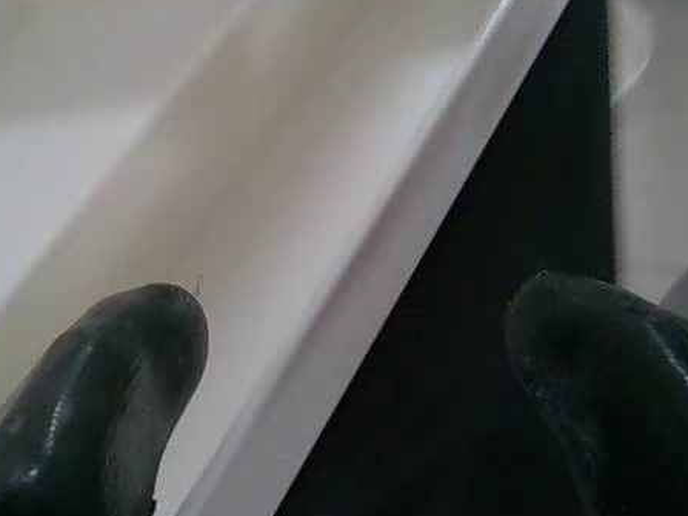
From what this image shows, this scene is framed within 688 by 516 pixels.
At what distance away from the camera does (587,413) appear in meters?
0.081

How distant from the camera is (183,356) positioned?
9.2 cm

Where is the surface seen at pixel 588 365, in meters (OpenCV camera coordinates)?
(0.031, 0.014, 0.081)

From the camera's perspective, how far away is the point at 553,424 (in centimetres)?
9.1

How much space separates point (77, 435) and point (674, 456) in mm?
61

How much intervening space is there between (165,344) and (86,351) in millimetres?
18

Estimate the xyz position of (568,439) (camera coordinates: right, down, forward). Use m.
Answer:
(0.030, 0.025, 0.086)

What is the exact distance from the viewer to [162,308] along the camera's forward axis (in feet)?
0.284

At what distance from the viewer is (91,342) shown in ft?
0.229

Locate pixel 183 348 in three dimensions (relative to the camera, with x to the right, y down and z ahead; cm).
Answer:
(-2.4, 1.3, 9.2)

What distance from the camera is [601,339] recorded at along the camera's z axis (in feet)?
0.260

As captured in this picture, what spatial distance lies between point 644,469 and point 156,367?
0.060m

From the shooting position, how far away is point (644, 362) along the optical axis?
0.072m

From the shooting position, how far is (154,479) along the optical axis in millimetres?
82

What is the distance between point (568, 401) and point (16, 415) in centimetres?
6.8

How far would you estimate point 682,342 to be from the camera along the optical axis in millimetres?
71
